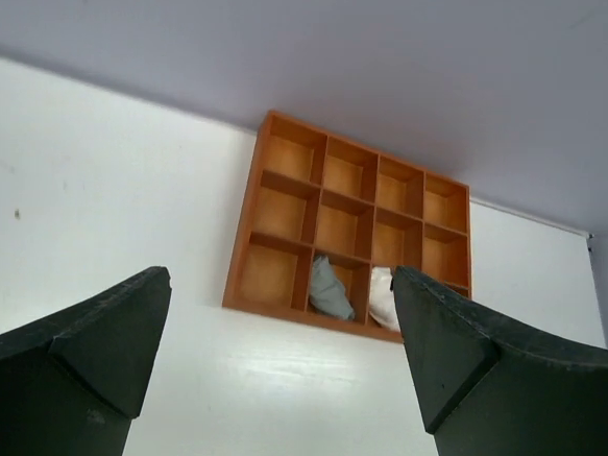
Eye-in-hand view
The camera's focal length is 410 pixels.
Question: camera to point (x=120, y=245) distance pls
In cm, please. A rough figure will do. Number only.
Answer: 46

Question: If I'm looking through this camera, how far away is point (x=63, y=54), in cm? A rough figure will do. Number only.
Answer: 47

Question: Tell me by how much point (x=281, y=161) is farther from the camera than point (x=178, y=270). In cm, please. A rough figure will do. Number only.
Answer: 10

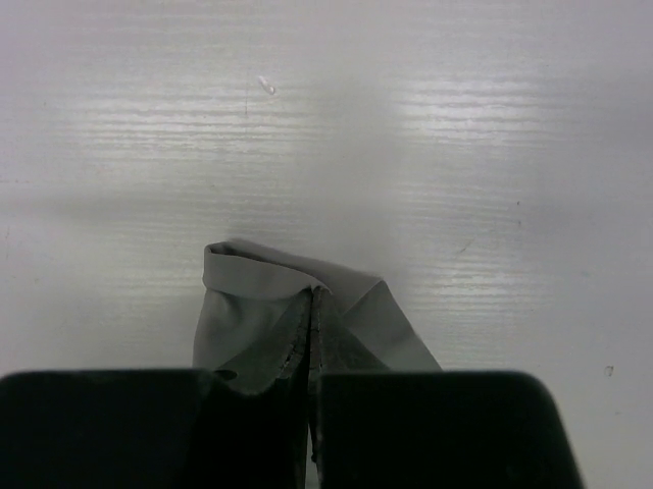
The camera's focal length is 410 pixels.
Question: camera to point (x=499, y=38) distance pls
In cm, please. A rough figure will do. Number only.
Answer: 14

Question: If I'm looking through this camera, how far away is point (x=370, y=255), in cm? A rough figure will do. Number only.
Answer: 16

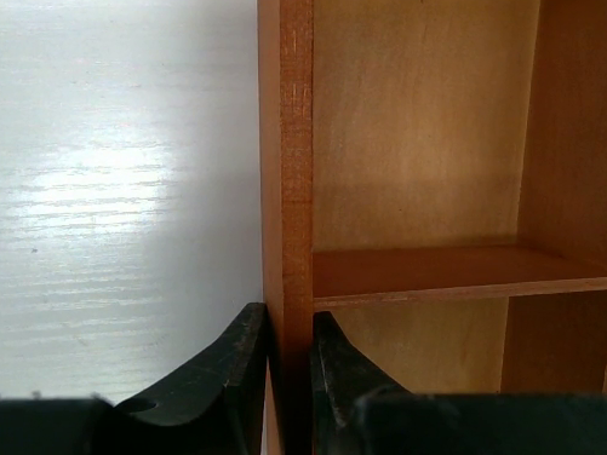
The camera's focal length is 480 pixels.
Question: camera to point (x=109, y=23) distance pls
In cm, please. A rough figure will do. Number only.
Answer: 13

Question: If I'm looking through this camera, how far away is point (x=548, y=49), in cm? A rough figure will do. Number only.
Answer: 14

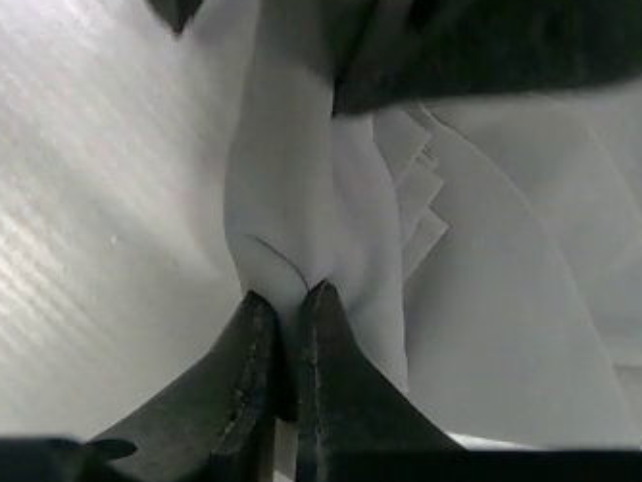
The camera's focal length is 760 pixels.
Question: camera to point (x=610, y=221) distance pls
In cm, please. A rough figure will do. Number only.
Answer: 16

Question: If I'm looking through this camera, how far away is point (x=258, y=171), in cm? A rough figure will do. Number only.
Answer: 15

